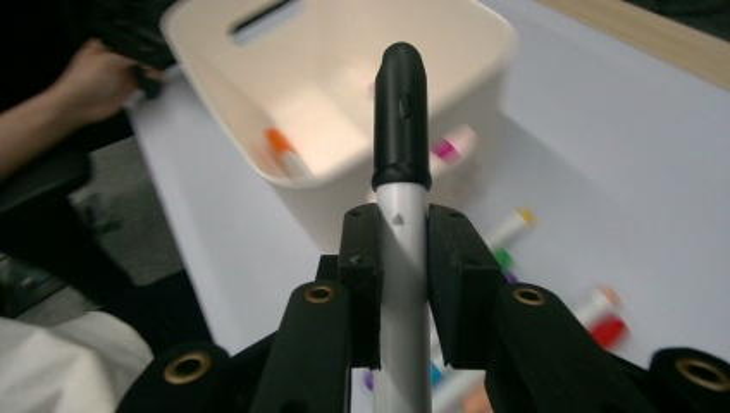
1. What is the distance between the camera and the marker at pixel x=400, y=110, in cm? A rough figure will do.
11 centimetres
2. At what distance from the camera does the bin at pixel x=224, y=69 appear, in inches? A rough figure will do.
15 inches
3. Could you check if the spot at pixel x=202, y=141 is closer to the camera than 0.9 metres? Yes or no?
Yes
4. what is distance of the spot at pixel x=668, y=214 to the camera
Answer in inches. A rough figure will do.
12 inches
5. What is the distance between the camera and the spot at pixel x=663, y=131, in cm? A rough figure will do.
33 centimetres
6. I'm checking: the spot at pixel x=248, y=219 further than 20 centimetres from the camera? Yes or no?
Yes
